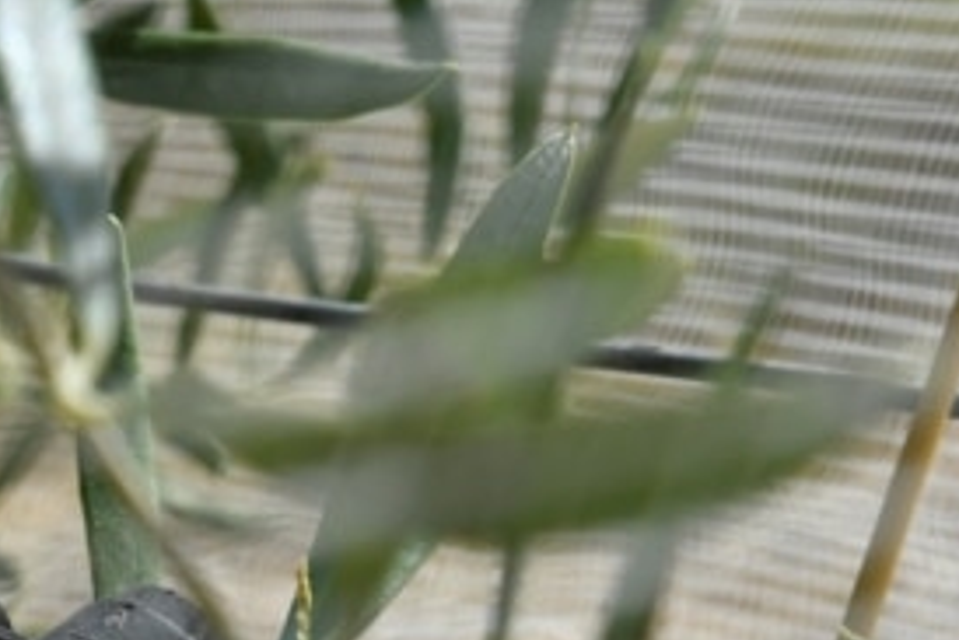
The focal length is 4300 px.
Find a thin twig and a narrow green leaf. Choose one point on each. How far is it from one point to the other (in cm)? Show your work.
Thin twig: pixel (929, 431), depth ≈ 51.0 cm
Narrow green leaf: pixel (582, 470), depth ≈ 29.2 cm
Gap across the image ≈ 7.3 cm
Depth gap = 51.0 - 29.2 = 21.8 cm
Straight-line distance = √(gap across the image² + depth gap²) = √(7.3² + 21.8²) = 23.0 cm
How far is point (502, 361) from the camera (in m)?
0.301
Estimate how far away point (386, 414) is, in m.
0.301
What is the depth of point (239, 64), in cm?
51.4
